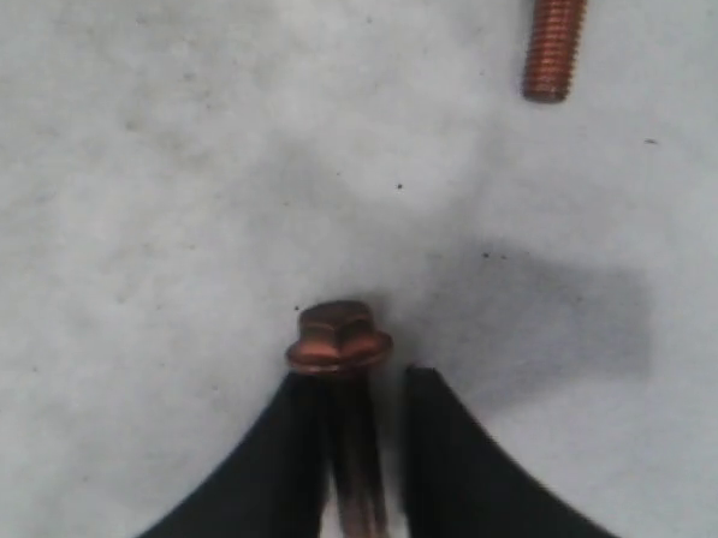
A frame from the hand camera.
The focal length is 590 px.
I'd like to know the distance between the bolt at column 340, row 339 and the surface at column 425, row 338.
=> 0.025 metres.
From the camera, how far is the bolt at column 340, row 339?
=> 0.110 metres.
How far away from the viewer does the surface at column 178, row 296 sit?
=> 0.120 metres.
In this picture, how far from the camera is the surface at column 675, row 3?
=> 0.123 metres.
What's the distance between the surface at column 117, row 154 and the surface at column 178, row 296?
=> 0.030 metres.
